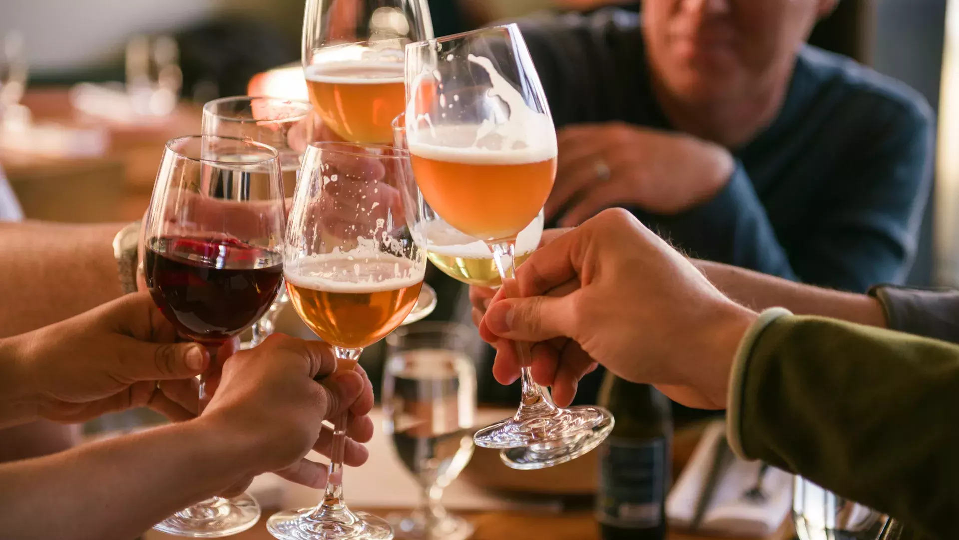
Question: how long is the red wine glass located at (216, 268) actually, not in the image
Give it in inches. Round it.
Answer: Roughly 8 inches

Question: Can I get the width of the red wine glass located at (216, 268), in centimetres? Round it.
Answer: Roughly 7 centimetres

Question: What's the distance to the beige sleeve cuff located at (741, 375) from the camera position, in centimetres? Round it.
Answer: Roughly 70 centimetres

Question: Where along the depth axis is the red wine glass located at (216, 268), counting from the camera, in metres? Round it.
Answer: Roughly 0.70 metres

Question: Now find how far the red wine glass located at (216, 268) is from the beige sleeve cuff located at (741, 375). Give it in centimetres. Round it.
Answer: Roughly 28 centimetres

